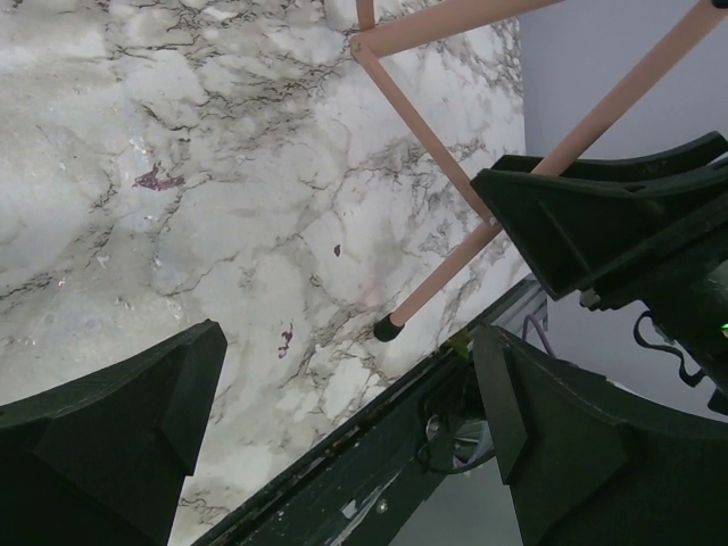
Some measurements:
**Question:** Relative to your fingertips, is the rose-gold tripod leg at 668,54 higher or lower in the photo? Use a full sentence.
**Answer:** In the photo, the rose-gold tripod leg at 668,54 appears higher than the fingertips.

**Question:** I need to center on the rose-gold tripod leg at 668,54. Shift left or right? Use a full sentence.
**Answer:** To grasp the rose-gold tripod leg at 668,54, the jaws have to slide right.

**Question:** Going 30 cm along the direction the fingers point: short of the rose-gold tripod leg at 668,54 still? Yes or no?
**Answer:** no

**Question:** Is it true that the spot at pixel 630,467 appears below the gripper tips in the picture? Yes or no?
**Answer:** Yes.

